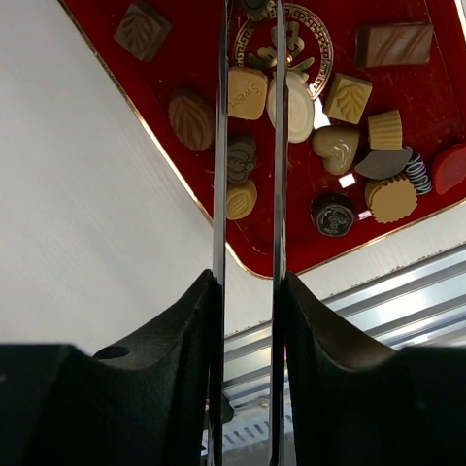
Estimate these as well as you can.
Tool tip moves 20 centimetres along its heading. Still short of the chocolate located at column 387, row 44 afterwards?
No.
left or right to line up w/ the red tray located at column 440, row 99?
right
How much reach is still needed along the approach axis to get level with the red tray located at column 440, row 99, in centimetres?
11.5
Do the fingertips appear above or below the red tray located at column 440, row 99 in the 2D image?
Below.
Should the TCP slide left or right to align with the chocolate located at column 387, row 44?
right
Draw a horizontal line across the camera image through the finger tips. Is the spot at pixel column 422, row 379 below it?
Yes.
